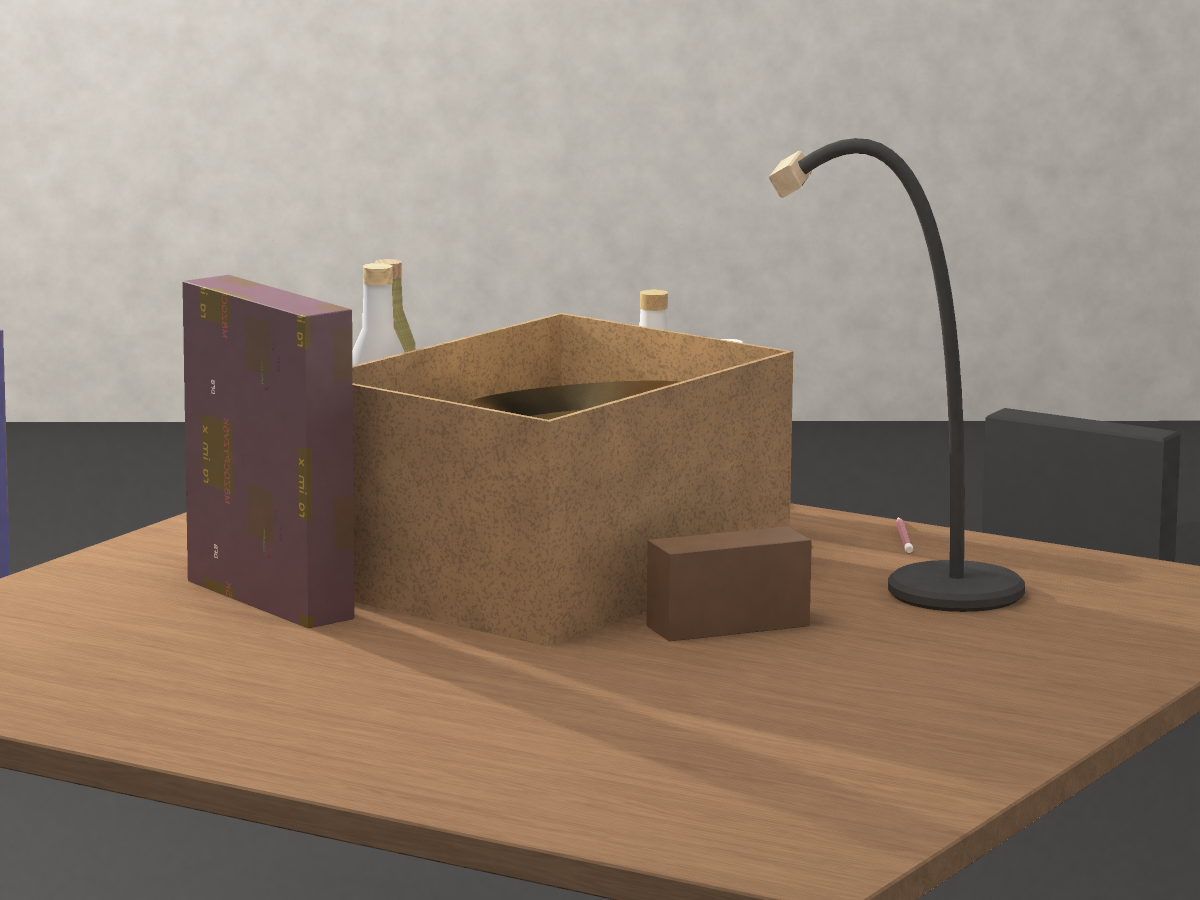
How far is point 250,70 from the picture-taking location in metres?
7.20

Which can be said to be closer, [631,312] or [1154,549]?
[1154,549]

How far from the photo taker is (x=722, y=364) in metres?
4.04

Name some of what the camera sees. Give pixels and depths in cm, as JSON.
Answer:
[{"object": "box", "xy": [269, 448], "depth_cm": 379.1}, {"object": "pencil", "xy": [904, 536], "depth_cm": 410.4}]

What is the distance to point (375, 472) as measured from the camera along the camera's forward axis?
382.6cm

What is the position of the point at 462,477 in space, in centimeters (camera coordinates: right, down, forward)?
(-13.2, 2.6, 375.8)

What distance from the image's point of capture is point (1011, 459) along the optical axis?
6.34 m

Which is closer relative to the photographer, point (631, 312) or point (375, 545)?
point (375, 545)

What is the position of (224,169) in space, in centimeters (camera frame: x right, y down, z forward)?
(-69.2, -51.7, 724.1)

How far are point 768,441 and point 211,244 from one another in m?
3.44

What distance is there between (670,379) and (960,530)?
1.224 ft

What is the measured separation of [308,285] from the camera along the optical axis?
7.30 m

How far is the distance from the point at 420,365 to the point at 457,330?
335.1 cm

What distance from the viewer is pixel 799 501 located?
6.81 meters

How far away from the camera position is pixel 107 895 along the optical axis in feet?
16.02

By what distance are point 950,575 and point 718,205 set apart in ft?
11.26

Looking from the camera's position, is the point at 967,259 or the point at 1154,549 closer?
the point at 1154,549

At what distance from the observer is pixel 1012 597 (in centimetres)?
387.4
